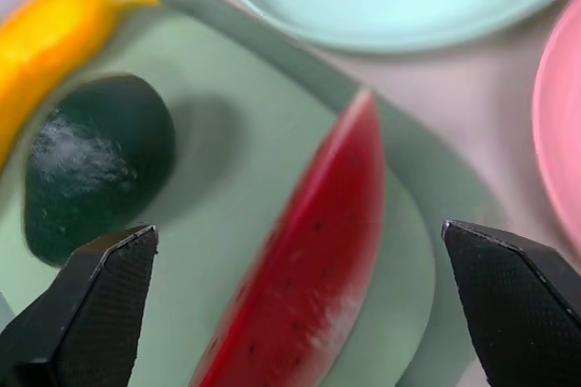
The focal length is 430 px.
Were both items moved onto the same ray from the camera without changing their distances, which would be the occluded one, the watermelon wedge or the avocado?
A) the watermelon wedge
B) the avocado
B
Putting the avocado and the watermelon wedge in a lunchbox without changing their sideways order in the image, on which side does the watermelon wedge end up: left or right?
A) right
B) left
A
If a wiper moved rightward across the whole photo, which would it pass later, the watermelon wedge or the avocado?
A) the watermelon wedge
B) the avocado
A
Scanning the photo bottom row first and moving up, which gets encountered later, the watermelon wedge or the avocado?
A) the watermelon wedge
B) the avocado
B
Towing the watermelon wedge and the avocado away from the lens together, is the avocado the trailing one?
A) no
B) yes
A
